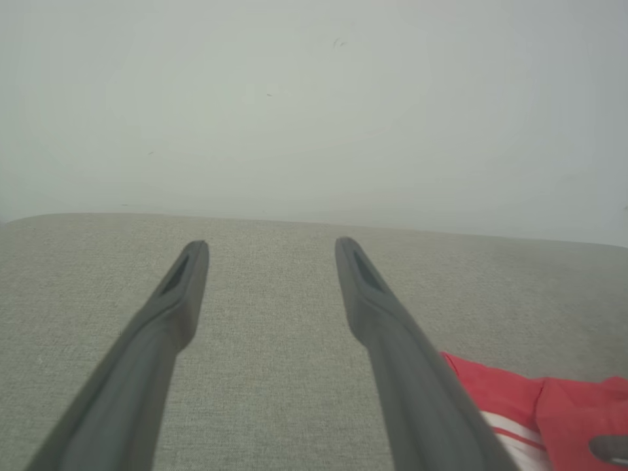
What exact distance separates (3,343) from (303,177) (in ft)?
1.627

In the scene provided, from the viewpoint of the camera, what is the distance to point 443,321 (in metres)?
0.328

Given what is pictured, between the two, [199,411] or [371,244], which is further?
[371,244]

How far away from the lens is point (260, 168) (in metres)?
0.605

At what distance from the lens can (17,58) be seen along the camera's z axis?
1.497ft

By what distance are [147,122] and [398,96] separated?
0.446m

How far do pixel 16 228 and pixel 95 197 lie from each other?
0.731ft

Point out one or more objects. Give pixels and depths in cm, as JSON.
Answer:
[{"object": "garment", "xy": [524, 393], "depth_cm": 26.9}]

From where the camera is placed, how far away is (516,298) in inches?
14.95

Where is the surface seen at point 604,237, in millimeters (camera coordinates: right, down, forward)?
(698, 4, 804)

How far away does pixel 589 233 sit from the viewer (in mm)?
792

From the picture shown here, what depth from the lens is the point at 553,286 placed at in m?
0.417

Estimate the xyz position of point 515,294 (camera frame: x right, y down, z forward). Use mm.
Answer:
(230, 68, 386)

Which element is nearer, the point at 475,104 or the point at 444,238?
the point at 444,238

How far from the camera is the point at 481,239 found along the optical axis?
1.709ft

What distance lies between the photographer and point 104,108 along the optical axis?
20.35 inches

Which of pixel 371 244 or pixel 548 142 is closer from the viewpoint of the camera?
pixel 371 244

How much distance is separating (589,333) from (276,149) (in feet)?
1.651
